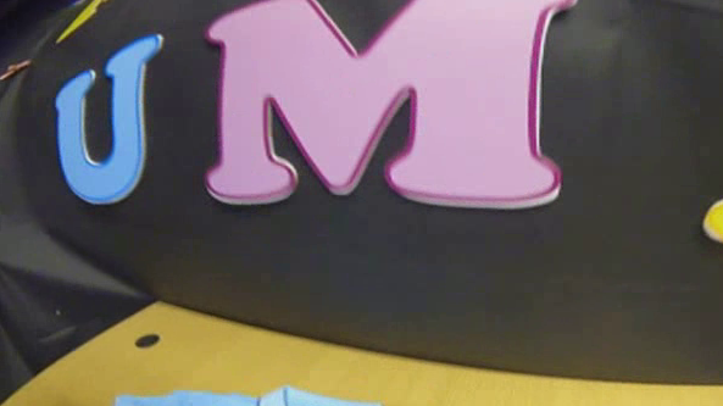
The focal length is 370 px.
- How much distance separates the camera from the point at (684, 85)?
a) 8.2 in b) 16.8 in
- a
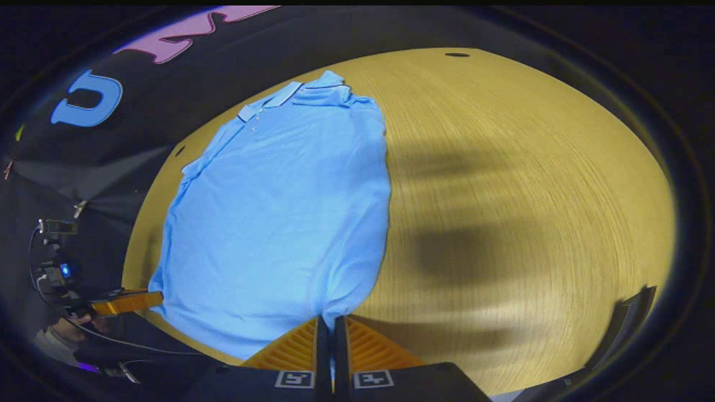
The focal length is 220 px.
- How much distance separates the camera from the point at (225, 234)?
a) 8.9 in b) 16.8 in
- a
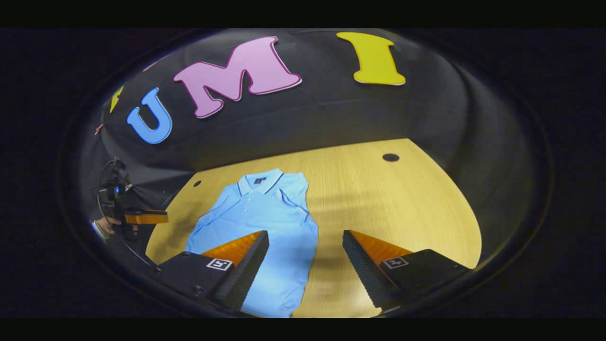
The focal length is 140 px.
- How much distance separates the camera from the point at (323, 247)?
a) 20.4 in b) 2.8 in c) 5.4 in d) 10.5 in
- d
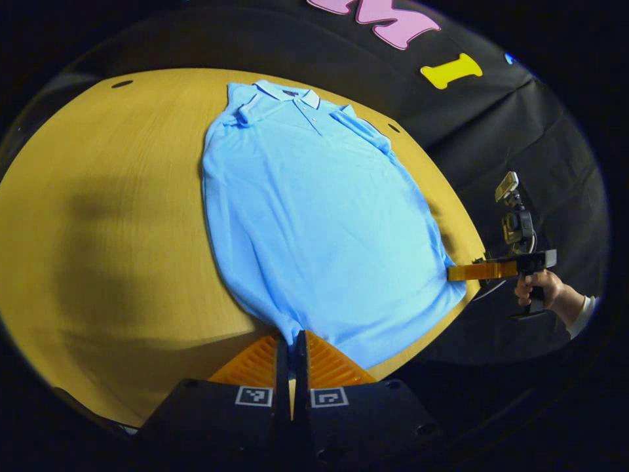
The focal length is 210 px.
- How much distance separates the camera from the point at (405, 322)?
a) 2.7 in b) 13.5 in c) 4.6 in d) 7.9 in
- d
